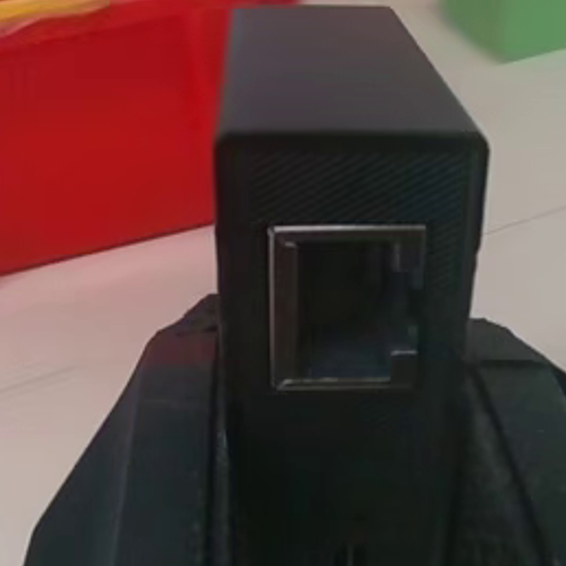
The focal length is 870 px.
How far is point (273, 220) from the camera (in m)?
0.066
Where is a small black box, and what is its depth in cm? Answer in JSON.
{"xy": [349, 154], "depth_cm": 6.4}
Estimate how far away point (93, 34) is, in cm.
24.3
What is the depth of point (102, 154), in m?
0.264
